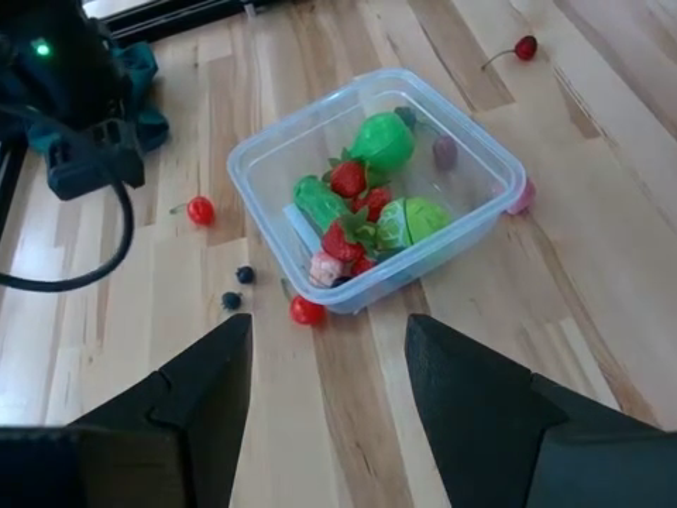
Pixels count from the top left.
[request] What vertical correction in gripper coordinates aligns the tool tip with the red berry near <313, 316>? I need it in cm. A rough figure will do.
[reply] down by 10 cm
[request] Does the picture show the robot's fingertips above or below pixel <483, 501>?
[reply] above
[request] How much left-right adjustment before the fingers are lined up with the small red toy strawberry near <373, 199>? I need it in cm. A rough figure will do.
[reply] right by 5 cm
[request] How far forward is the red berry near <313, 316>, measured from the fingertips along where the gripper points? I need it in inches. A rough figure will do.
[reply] around 8 in
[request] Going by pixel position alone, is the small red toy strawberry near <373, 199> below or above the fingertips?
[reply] above
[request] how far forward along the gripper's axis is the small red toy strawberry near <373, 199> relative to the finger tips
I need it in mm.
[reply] around 257 mm
